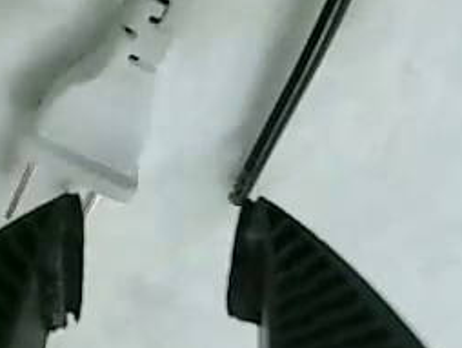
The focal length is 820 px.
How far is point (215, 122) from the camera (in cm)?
14.9
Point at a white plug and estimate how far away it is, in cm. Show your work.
Location: (91, 130)
Opposite edges: (53, 87), (149, 116)
Apparent size = sqrt((149 - 53)^2 + (116 - 87)^2) = 100 px
True size: about 1.8 cm
Depth = focal length * true size / apparent size = 820 * 1.8 / 100 = 14.8 cm
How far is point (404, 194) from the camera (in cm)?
15.5
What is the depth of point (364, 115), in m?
0.148
